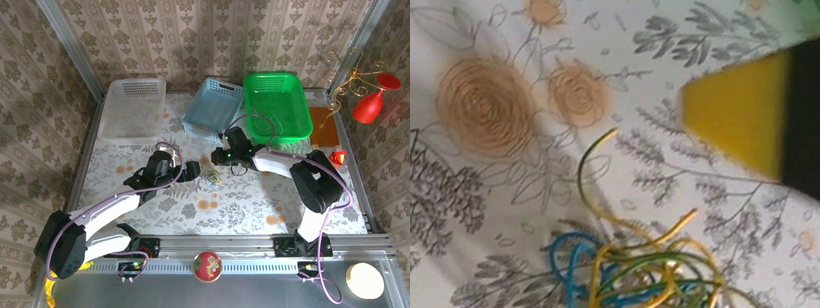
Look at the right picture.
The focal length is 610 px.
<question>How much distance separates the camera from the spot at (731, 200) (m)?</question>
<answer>Depth: 0.285 m.</answer>
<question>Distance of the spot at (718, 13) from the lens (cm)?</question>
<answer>It's 31.9 cm away.</answer>
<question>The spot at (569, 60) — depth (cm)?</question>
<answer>I'd say 25.1 cm.</answer>
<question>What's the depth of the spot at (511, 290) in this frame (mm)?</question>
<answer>It's roughly 207 mm from the lens.</answer>
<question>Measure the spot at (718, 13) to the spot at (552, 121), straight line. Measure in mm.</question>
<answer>~126 mm</answer>
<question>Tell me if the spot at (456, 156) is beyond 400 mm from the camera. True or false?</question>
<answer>False</answer>
